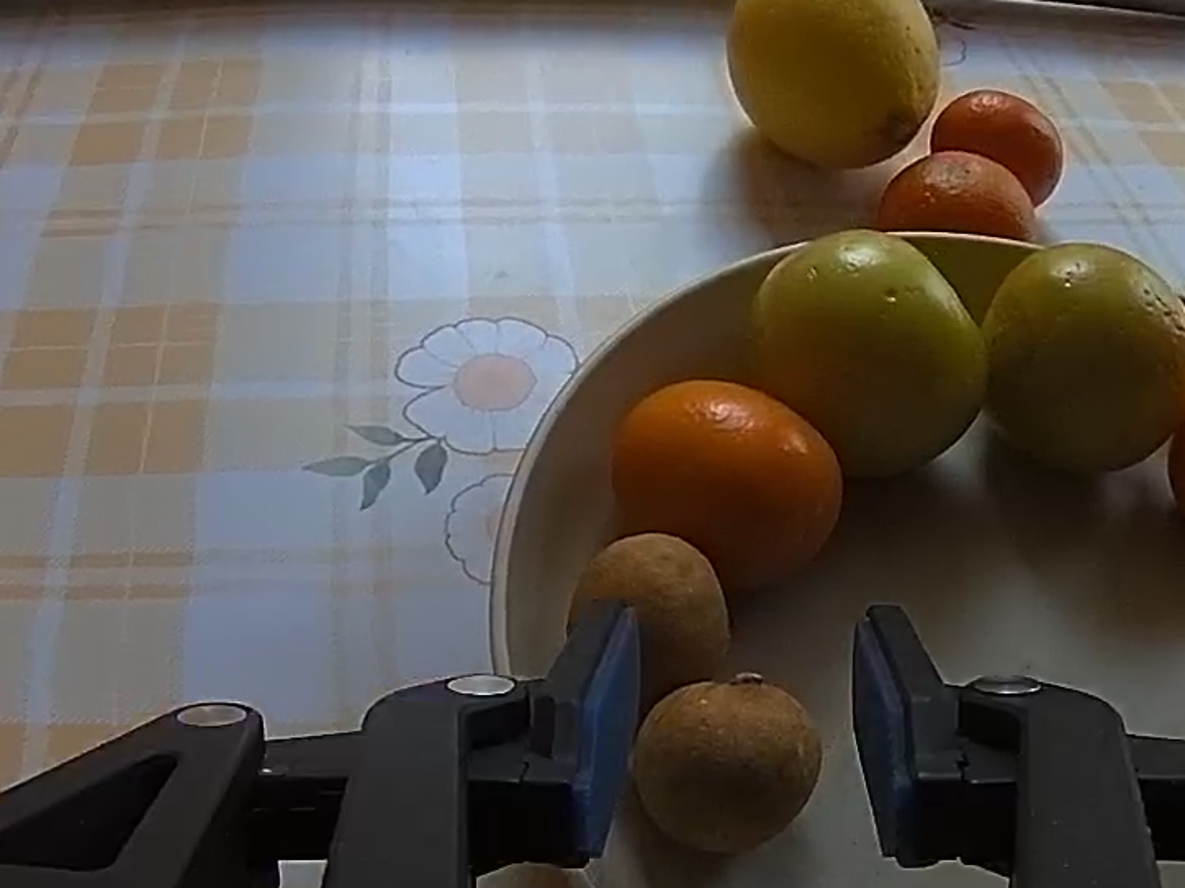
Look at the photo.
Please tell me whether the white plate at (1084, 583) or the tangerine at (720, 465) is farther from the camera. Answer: white plate
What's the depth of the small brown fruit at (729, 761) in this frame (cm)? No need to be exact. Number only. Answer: 17
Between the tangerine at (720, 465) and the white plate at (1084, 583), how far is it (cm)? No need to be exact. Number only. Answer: 8
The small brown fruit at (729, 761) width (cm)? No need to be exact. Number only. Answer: 3
